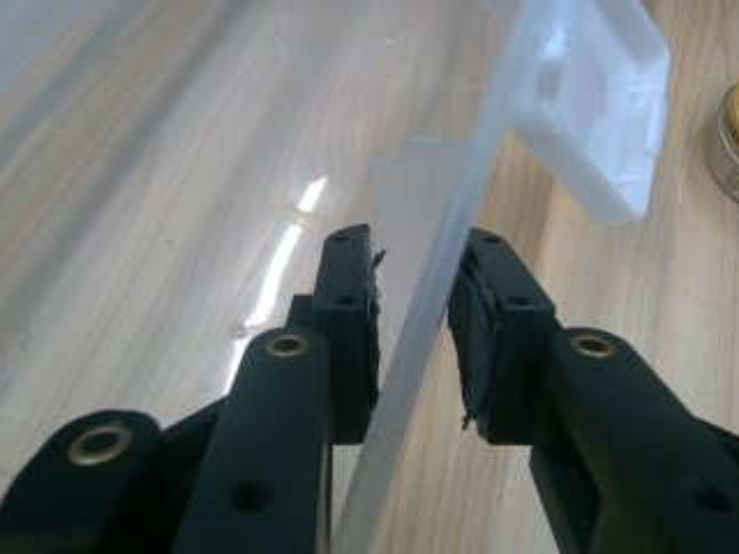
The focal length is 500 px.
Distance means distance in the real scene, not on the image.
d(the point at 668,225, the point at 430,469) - 0.129 m.
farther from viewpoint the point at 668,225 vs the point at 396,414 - The point at 668,225.
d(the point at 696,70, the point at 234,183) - 0.214 m.
